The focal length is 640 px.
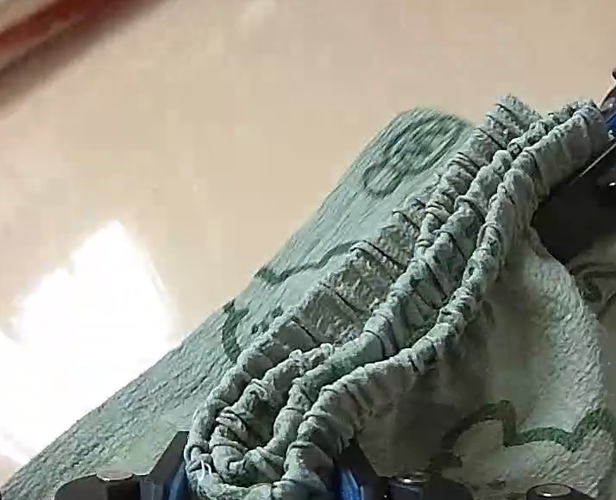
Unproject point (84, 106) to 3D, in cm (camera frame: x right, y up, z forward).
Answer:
(-11.3, 7.5, 31.3)

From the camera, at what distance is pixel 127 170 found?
0.930 feet

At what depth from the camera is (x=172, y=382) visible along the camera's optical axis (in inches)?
8.48

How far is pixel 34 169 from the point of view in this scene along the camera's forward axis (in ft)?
0.952

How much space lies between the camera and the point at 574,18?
33.3cm

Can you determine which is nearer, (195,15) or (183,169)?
(183,169)

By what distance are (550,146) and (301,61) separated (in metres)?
0.182

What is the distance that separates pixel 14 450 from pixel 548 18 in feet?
1.118

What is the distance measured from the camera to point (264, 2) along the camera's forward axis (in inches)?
13.92

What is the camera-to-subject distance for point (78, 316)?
24.0 centimetres

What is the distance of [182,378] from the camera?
0.215m

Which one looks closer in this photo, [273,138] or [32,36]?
[273,138]

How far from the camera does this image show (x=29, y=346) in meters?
0.234

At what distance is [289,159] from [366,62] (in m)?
0.075

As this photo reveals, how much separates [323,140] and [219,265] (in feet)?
0.252

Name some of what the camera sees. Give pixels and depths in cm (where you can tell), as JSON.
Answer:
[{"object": "beige table", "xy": [94, 172], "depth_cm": 28.5}, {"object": "green garment", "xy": [421, 319]}]

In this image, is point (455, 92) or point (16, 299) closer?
point (16, 299)

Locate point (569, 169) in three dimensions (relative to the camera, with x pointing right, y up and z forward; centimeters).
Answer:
(7.1, 2.3, 16.6)
